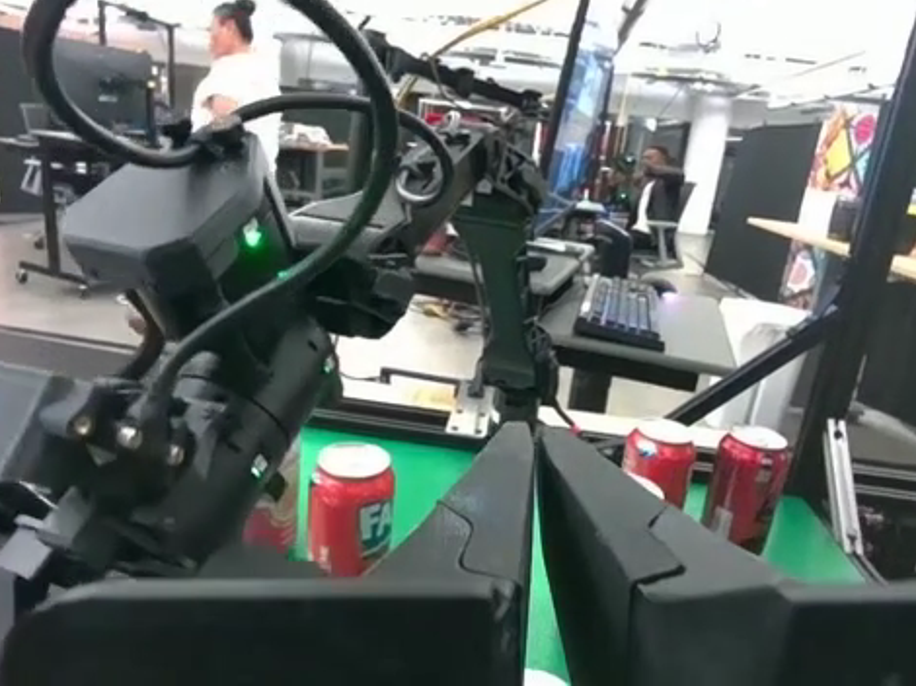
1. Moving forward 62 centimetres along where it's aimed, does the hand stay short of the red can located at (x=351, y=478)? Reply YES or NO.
NO
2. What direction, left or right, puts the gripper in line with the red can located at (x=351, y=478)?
left
